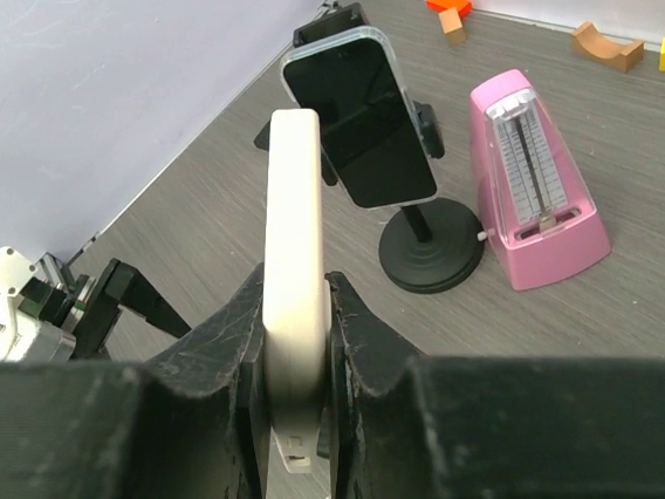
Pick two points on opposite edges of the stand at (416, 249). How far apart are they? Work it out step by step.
True size ≈ 10.5 cm
Opposite edges: (379, 258), (477, 237)
Size in pixels = √((477 - 379)² + (258 - 237)²) = 100 px
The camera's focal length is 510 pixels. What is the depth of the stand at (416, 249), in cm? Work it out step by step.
Distance from the camera = focal length · true size / size in pixels = 510 · 10.5 / 100 = 53.5 cm
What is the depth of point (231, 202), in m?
0.746
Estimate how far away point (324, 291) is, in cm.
10.4
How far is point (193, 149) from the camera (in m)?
0.870
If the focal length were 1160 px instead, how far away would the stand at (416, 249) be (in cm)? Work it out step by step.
Distance from the camera = focal length · true size / size in pixels = 1160 · 10.5 / 100 = 121.8 cm
